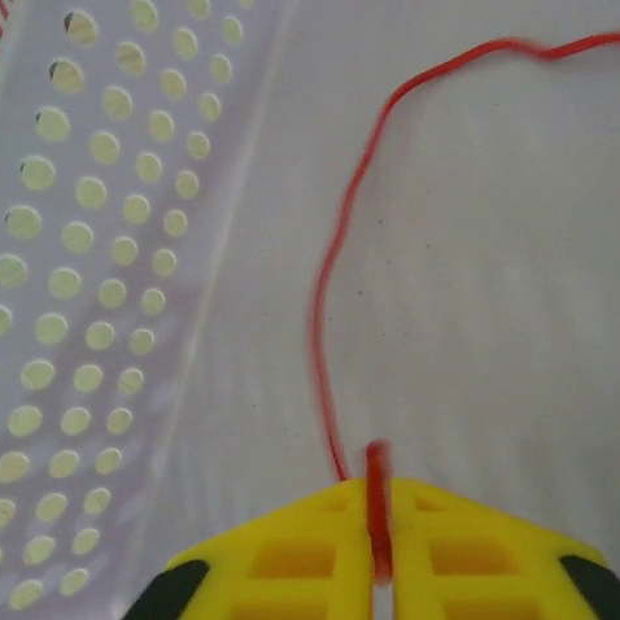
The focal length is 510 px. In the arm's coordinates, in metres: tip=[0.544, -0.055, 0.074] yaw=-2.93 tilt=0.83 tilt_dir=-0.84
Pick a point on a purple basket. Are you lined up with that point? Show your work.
Purple basket: at (88, 260)
Where the gripper would land if lowered straight down: (467, 484)
Error right in the picture ≈ -0.107 m
Error up in the picture ≈ 0.068 m
Picture right, in the arm's axes = (cos(yaw), sin(yaw)) = (cos(-2.93), sin(-2.93)) = (-0.978, -0.210)
Picture up, in the arm's axes = (-sin(yaw), cos(yaw)) = (0.210, -0.978)
Move = error right × picture right + error up × picture up = -0.107 × (-0.978, -0.210) + 0.068 × (0.210, -0.978) = (0.119, -0.044) m
Goal = tip + move = (0.544, -0.055) + (0.119, -0.044) = (0.663, -0.099) m
Distance to move = √(0.119² + (-0.044)²) = 0.127 m
Lined up (within 0.02 m)? 0.127 ≥ 0.02, so no
